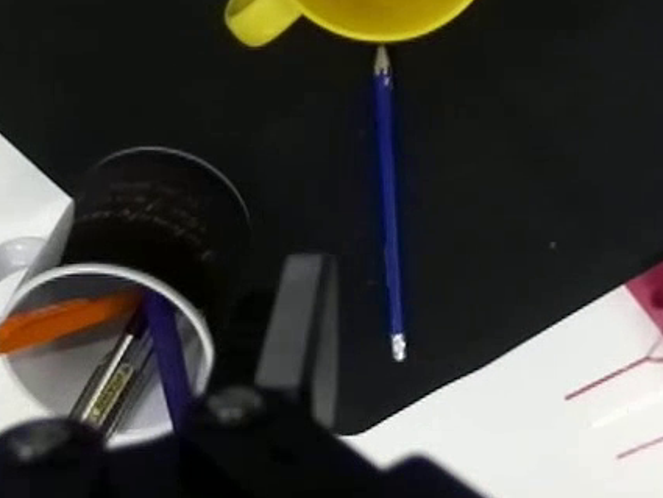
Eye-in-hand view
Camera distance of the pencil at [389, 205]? 50.2 centimeters
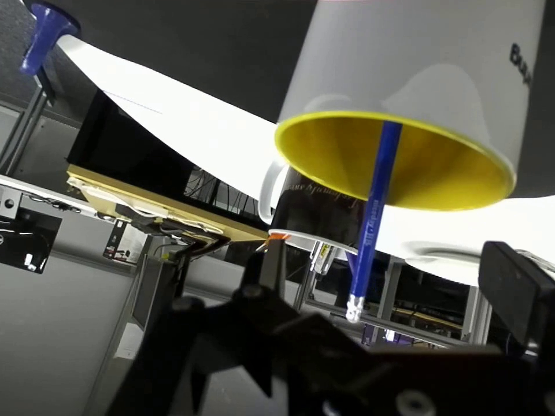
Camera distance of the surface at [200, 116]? 41.1 centimeters
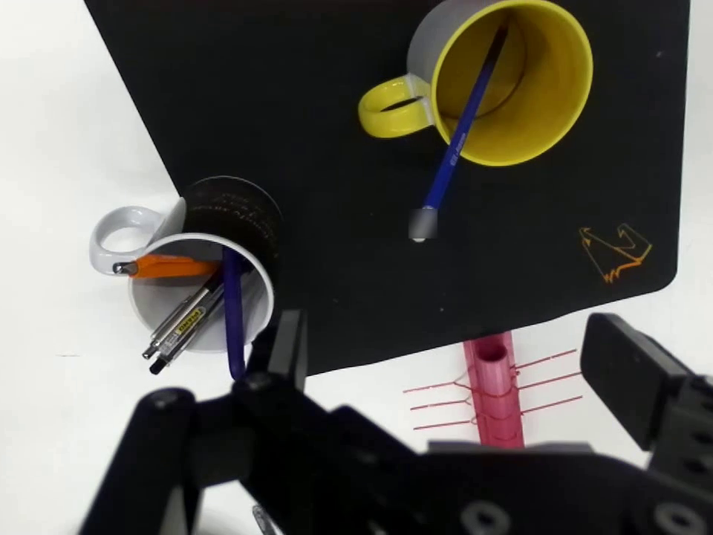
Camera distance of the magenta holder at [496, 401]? 47.3 centimeters
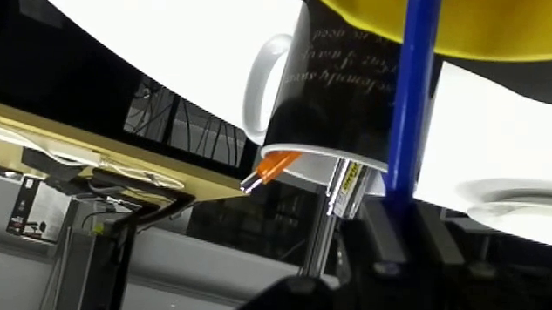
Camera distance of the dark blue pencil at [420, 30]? 14.4 centimeters
